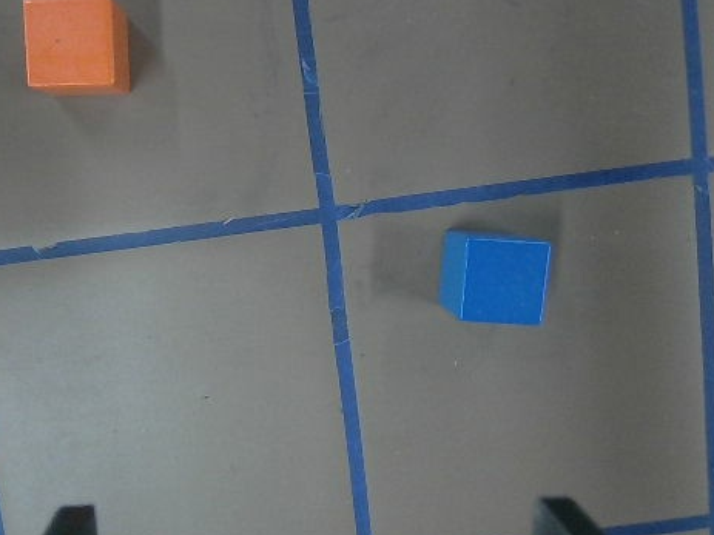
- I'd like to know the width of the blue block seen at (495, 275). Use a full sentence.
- The blue block seen at (495, 275) has a width of 62 mm.
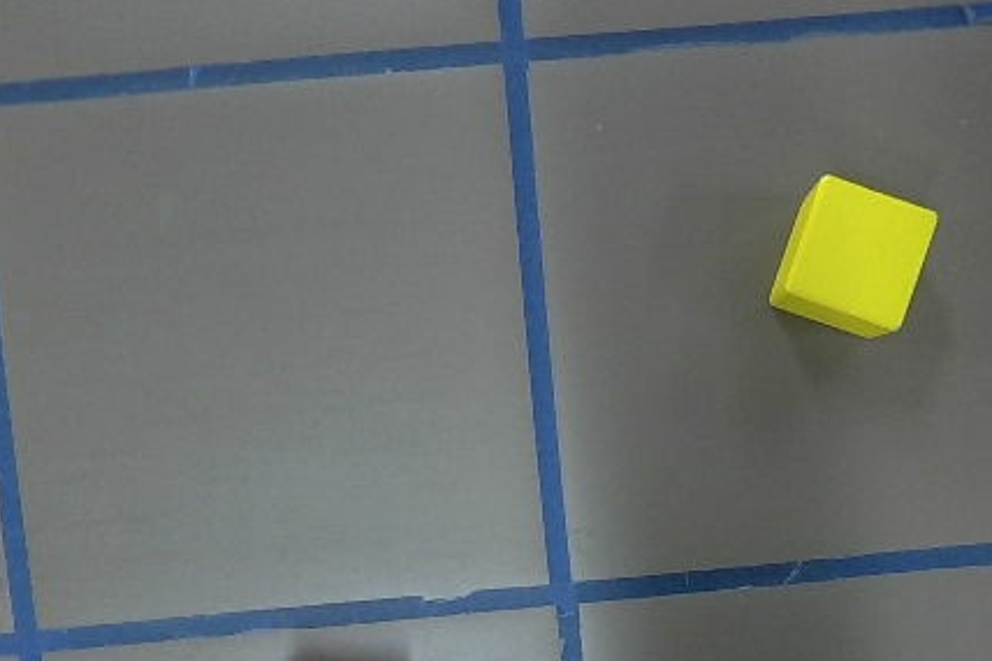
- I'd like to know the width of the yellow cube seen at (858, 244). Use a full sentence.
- The yellow cube seen at (858, 244) has a width of 53 mm.
